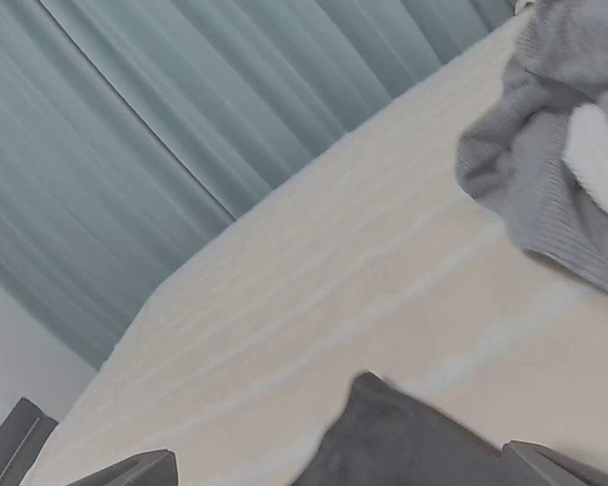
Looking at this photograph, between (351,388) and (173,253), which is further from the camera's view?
(173,253)

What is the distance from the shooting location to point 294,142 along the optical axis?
1.29 metres

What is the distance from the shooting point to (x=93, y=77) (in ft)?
4.21

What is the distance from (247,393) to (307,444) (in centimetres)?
9.9

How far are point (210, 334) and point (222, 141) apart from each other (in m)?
1.04

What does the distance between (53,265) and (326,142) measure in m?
1.63

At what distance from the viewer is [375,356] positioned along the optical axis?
197 mm

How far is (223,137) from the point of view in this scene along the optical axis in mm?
1323

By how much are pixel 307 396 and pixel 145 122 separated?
1.42 metres

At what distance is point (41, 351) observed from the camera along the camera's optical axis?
1934 mm

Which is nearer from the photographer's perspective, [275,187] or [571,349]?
[571,349]

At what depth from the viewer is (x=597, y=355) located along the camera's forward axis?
104 mm

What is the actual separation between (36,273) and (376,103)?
202.3 cm

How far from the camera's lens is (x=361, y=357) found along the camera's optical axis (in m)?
0.20

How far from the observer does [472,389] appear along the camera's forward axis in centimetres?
13.5

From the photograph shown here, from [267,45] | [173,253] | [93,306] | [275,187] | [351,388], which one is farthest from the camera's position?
[93,306]

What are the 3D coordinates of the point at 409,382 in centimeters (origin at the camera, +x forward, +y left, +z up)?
(16.4, -5.2, -6.9)

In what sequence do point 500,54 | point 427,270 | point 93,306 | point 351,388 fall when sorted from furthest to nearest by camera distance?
1. point 93,306
2. point 500,54
3. point 427,270
4. point 351,388

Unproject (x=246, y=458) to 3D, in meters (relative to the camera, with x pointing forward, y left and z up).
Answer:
(0.202, 0.038, -0.135)

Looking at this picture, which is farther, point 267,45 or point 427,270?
point 267,45

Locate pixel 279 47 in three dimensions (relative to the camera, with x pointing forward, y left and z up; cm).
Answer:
(115.7, 9.0, 67.2)

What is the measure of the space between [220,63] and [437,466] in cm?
135.8

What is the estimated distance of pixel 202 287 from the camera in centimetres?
72.0
